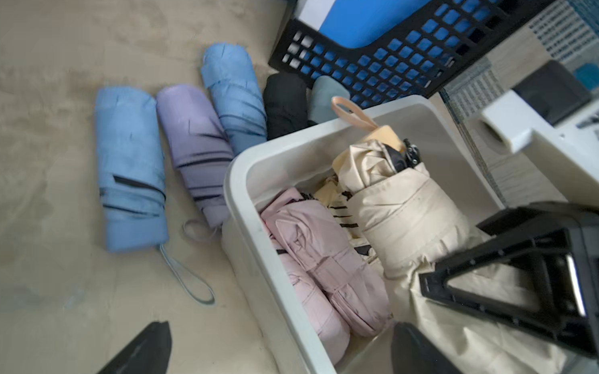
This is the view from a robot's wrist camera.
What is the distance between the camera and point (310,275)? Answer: 11.6 inches.
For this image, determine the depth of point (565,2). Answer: 21.4 inches.
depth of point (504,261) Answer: 6.6 inches.
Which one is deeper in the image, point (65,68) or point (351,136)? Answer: Point (65,68).
